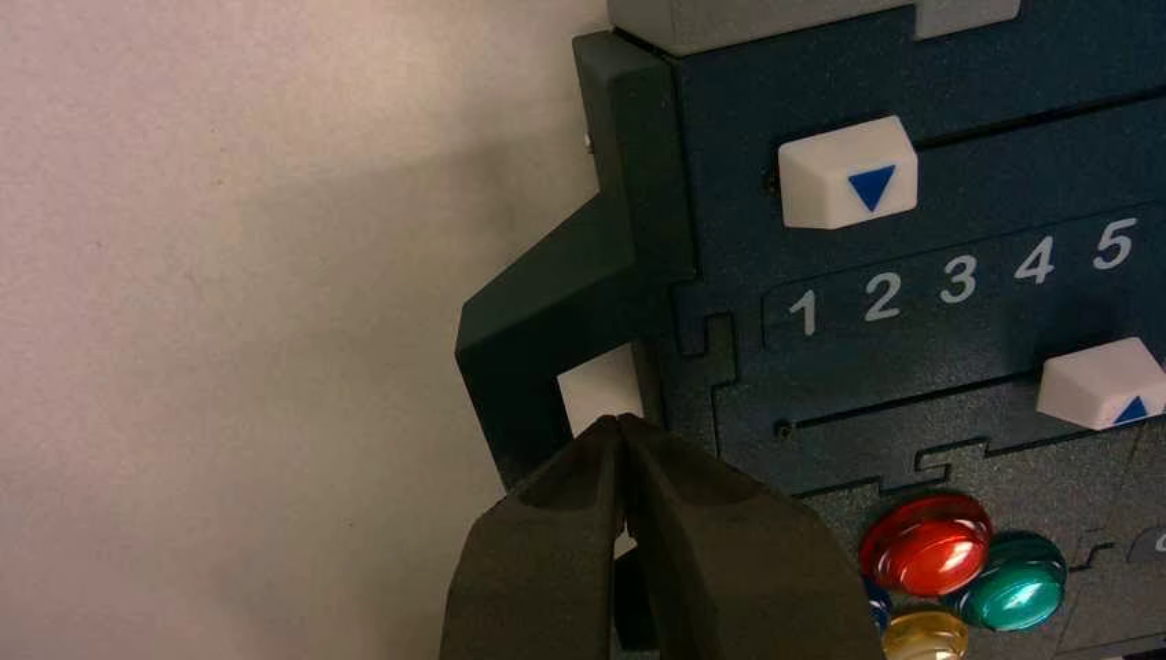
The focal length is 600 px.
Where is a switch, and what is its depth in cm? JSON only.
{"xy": [847, 168], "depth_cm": 8.4}
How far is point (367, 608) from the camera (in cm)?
28.1
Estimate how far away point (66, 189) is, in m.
0.18
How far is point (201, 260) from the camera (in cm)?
19.1
